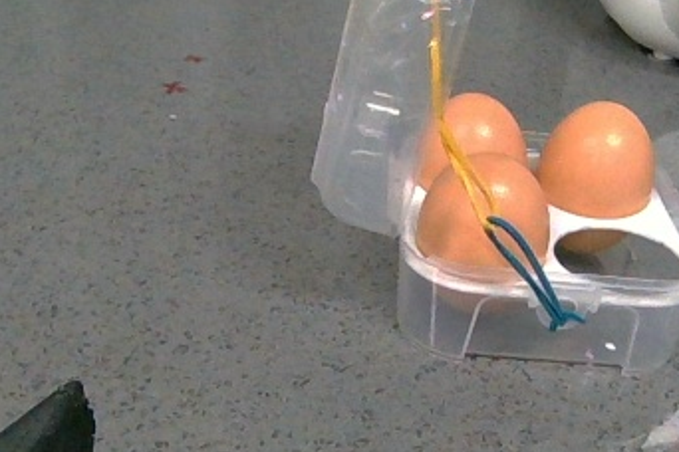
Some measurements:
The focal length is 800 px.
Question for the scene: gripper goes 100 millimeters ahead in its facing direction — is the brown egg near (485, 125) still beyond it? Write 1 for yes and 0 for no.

1

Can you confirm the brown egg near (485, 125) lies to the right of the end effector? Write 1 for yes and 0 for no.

1

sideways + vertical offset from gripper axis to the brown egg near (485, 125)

40 millimeters to the right / 31 millimeters down

